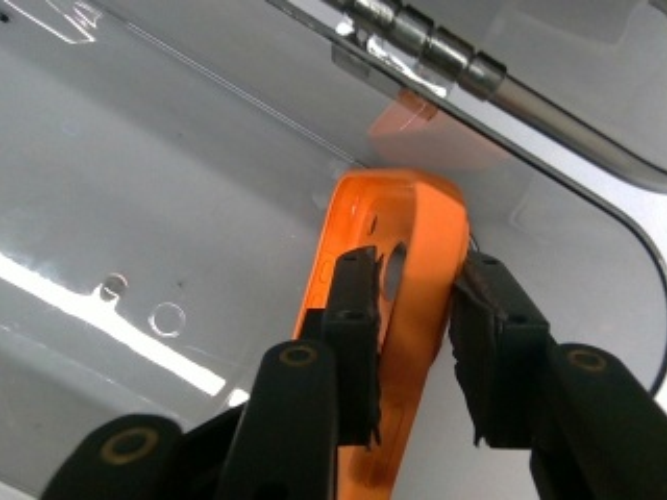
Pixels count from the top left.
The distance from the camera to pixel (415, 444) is 6.7 in.
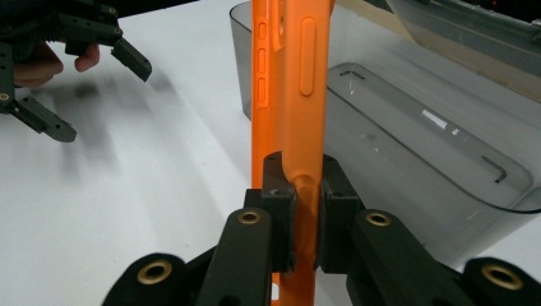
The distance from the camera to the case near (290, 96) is 2.9 in.
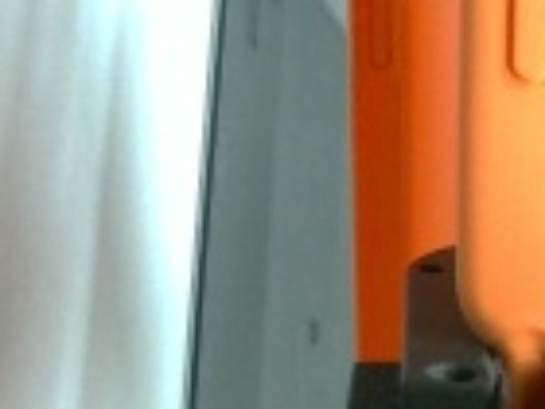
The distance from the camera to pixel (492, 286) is 3.0 in.
